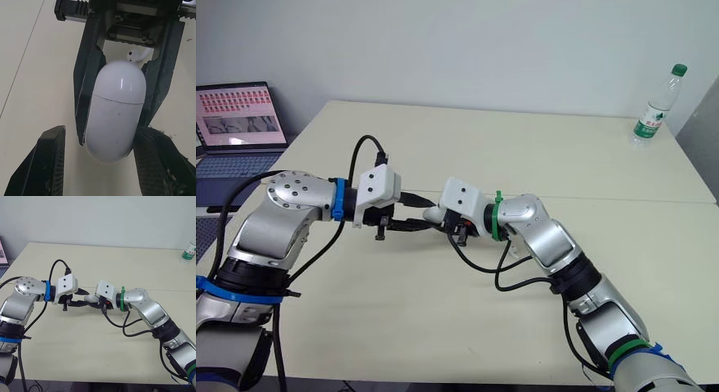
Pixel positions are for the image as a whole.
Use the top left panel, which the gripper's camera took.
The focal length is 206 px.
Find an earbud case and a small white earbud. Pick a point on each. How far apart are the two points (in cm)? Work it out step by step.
Earbud case: at (114, 112), depth ~ 8.0 cm
Small white earbud: at (137, 53), depth ~ 25.3 cm
Gap across the image ~ 9.3 cm
Depth gap = 25.3 - 8.0 = 17.3 cm
Total distance = sqrt(gap across the image**2 + depth gap**2) = sqrt(9.3**2 + 17.3**2) = 19.6 cm
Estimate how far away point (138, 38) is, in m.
0.126
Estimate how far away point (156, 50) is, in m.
0.113
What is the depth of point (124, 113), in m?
0.080
